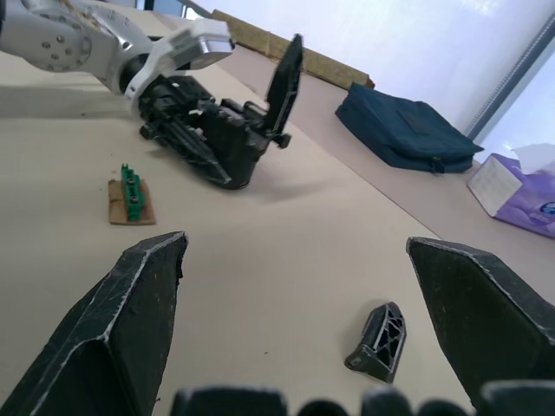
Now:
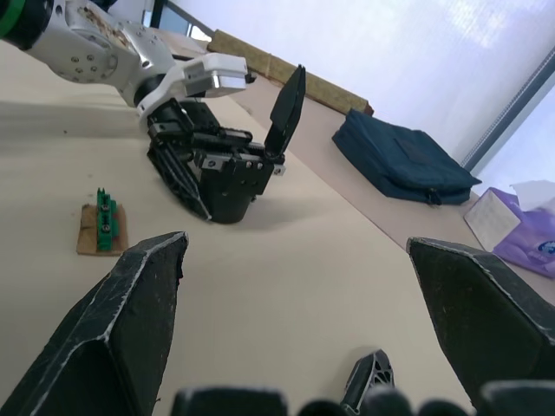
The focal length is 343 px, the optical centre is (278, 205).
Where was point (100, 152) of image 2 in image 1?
[117, 132]
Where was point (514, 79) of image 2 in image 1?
[515, 45]
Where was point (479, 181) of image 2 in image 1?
[482, 148]
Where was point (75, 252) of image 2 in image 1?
[108, 222]
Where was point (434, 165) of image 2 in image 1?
[437, 134]
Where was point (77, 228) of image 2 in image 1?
[107, 201]
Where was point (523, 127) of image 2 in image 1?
[525, 94]
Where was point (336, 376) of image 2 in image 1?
[353, 325]
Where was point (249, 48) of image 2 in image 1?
[248, 27]
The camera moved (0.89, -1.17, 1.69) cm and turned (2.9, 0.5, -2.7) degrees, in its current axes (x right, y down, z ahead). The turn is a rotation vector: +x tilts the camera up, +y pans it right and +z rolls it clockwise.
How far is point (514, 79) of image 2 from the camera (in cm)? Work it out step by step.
Match in image 1: (515, 45)
Lens distortion: small
With the camera's turn undone = (515, 45) rotated by (-2.9, -0.5, 2.7) degrees = (512, 77)
Parallax in x = 512 - 514 = -2 px, too small to triangulate
Depth ≈ 81.1 cm
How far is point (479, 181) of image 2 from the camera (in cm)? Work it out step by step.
Match in image 1: (482, 148)
Lens distortion: small
With the camera's turn undone = (482, 148) rotated by (-2.9, -0.5, 2.7) degrees = (479, 175)
Parallax in y = 175 - 181 = -6 px, too small to triangulate
Depth ≈ 61.5 cm
